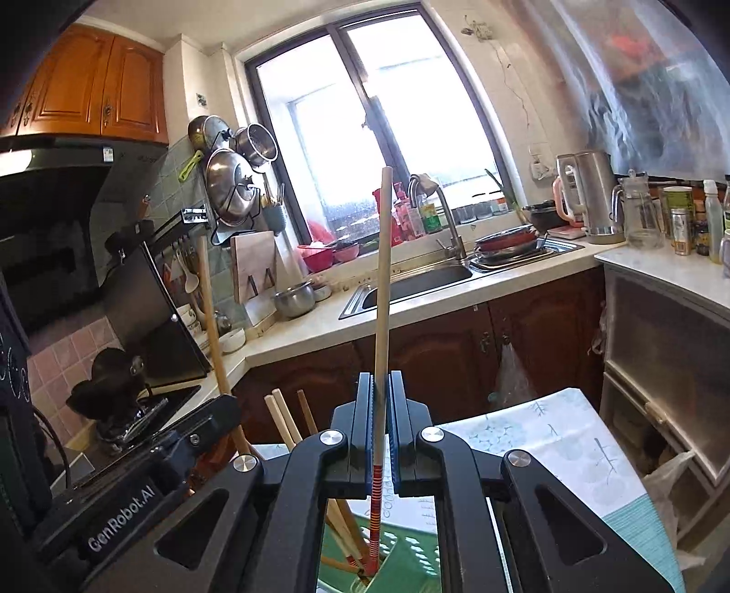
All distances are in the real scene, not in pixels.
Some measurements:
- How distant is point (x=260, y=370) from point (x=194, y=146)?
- Estimated: 927 mm.
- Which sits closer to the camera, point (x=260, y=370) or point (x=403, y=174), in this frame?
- Should be point (x=260, y=370).
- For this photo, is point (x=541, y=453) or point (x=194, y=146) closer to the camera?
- Pretty sure it's point (x=541, y=453).
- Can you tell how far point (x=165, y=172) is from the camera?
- The depth is 837 mm.
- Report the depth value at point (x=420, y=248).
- It's 1202 mm away.
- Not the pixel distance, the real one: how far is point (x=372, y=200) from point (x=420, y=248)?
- About 367 mm, straight-line.
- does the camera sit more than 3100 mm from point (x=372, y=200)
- No.
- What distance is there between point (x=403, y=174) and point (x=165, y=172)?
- About 1119 mm.
